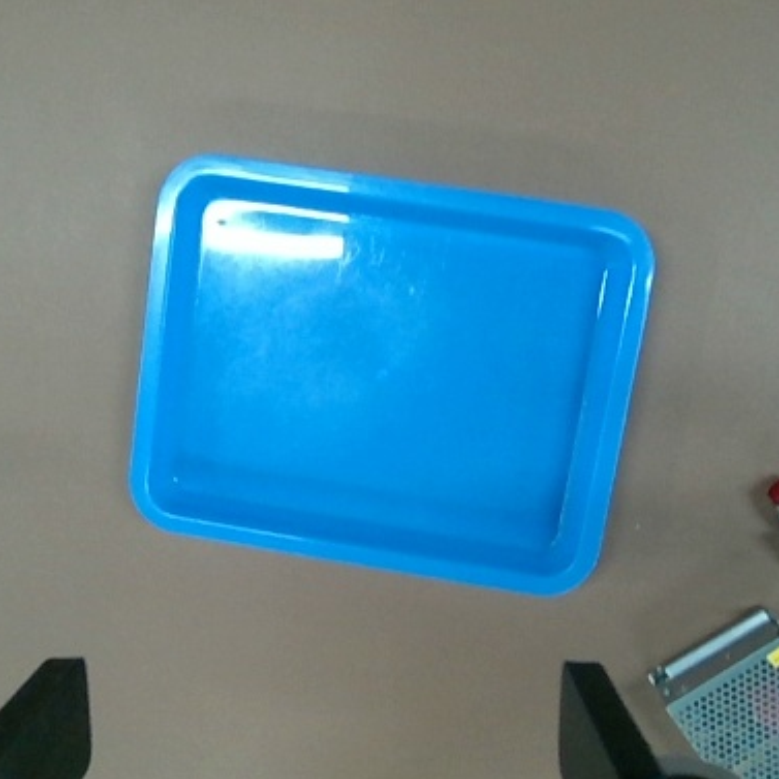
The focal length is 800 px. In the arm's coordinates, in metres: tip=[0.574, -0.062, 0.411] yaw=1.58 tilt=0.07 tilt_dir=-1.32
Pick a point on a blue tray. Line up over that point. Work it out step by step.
Blue tray: at (389, 240)
Where the gripper would land: (401, 428)
Gap right in the image ≈ -0.006 m
Gap up in the image ≈ 0.133 m
Image right, in the arm's axes = (cos(yaw), sin(yaw)) = (cos(1.58), sin(1.58)) = (-0.009, 1.000)
Image up, in the arm's axes = (-sin(yaw), cos(yaw)) = (-1.000, -0.009)
Move = gap right * image right + gap up * image up = -0.006 * (-0.009, 1.000) + 0.133 * (-1.000, -0.009) = (-0.133, -0.007) m
New position = tip + move = (0.574, -0.062) + (-0.133, -0.007) = (0.441, -0.069) m
Distance to move = sqrt((-0.133)^2 + (-0.007)^2) = 0.133 m
Lined up already (within 0.02 m)? 0.133 >= 0.02, so no
